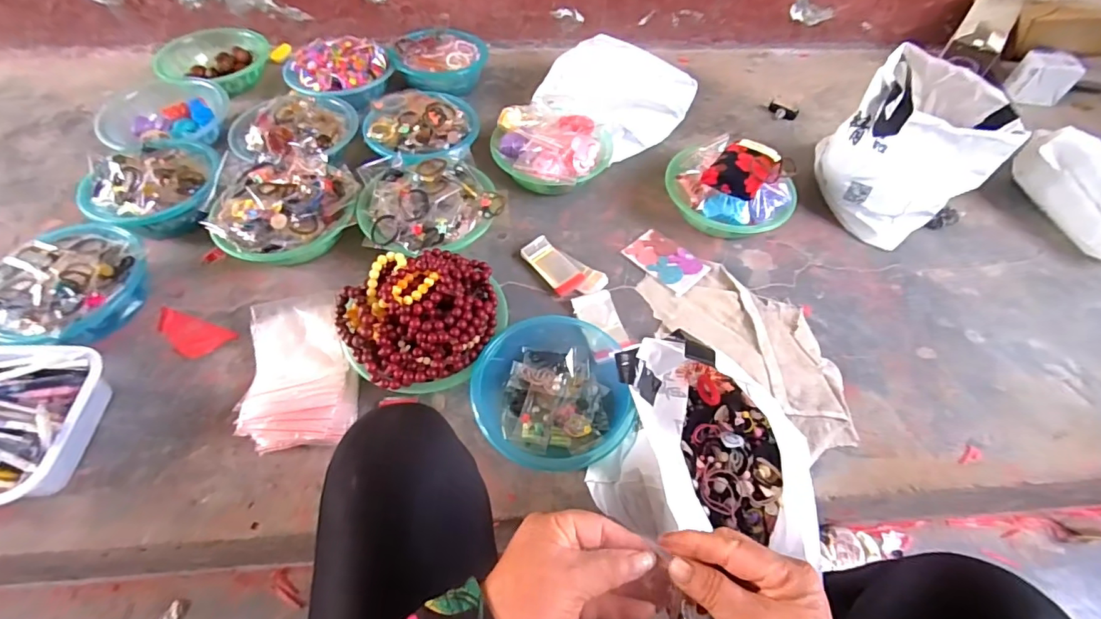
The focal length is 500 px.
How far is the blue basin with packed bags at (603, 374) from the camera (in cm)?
72.5
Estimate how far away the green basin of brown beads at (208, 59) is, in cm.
117.1
